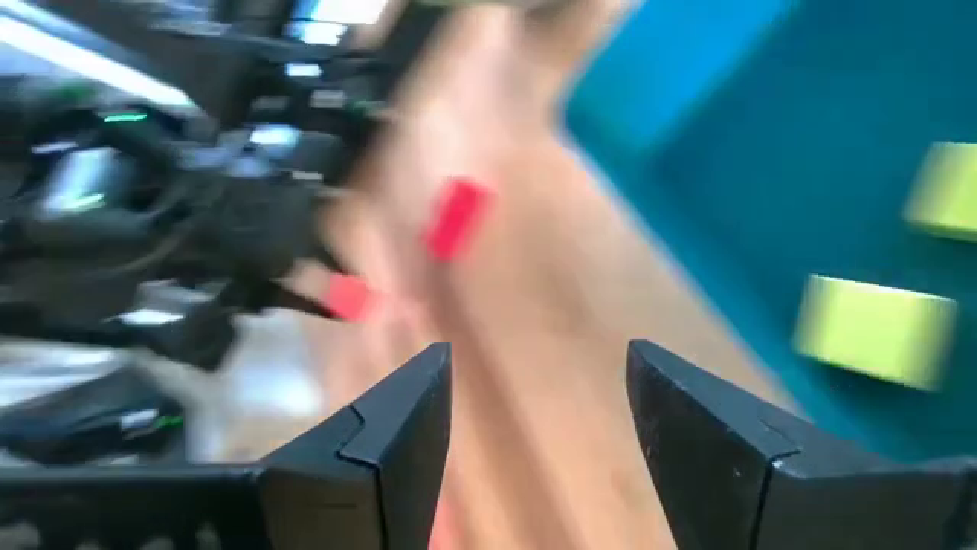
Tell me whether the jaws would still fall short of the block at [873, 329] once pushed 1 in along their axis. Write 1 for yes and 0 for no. 1
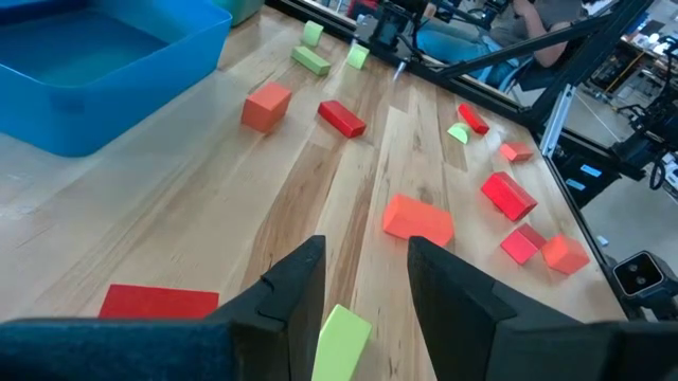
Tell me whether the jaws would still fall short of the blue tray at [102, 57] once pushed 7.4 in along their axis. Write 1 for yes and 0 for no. 1
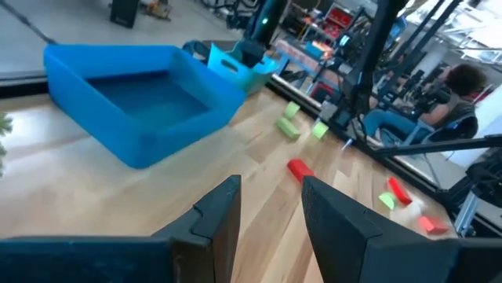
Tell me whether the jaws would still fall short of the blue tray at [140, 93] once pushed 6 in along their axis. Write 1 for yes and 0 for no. 1
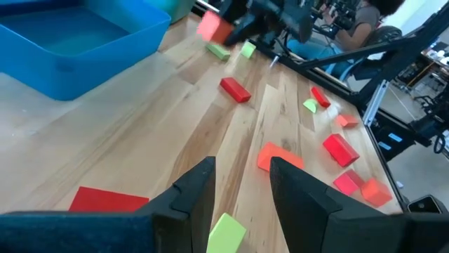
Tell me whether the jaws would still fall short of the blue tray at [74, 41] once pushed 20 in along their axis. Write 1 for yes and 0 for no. 0
